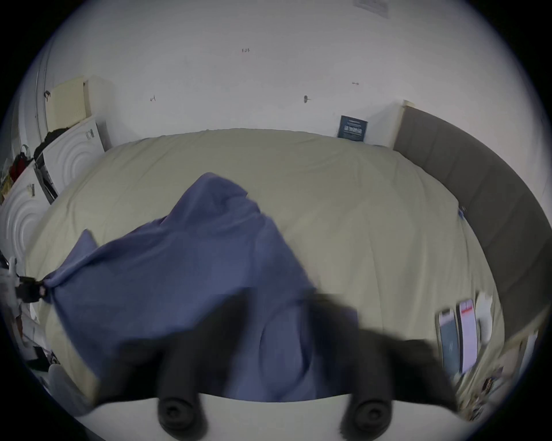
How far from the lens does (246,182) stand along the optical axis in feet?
1.101

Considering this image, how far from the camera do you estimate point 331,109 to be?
2.376ft

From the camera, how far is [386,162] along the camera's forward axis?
0.505m

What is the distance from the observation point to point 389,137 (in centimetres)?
76.4

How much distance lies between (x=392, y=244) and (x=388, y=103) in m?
0.913

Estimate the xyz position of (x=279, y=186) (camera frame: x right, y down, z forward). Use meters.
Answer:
(0.006, -0.071, 0.335)

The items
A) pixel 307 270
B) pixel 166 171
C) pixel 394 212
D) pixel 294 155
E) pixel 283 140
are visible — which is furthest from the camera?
pixel 283 140

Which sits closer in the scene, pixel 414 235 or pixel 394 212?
pixel 414 235

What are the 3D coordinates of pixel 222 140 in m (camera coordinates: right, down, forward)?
(-0.188, -0.279, 0.507)

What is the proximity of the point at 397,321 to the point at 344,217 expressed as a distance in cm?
20.1

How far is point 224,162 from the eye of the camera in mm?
391

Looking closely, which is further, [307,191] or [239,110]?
[239,110]

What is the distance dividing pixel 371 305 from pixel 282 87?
945 mm

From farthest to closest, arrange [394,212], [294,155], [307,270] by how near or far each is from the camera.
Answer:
[294,155] → [394,212] → [307,270]

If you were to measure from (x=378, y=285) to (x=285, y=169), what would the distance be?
0.316 m

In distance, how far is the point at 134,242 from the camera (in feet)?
0.592

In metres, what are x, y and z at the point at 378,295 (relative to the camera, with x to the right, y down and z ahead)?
(0.148, 0.108, 0.191)

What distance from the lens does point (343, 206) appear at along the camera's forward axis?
307 millimetres

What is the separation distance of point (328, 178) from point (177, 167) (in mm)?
392

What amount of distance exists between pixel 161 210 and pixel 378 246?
40.4 centimetres

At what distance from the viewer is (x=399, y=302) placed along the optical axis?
0.592ft

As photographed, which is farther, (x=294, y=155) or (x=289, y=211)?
(x=294, y=155)

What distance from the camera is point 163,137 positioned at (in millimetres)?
559
